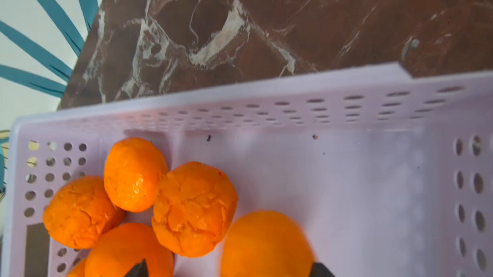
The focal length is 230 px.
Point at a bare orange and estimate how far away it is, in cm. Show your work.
Pixel: (136, 166)
Endpoints: (118, 206), (147, 141)
Span in the image = sqrt((147 - 118)^2 + (206 - 141)^2) = 71 px
Actual span ≈ 5.9 cm
Depth = focal length * actual span / span in the image = 230 * 5.9 / 71 = 19.1 cm
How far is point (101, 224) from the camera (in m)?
0.21
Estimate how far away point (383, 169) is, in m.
0.14
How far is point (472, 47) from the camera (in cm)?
12.2
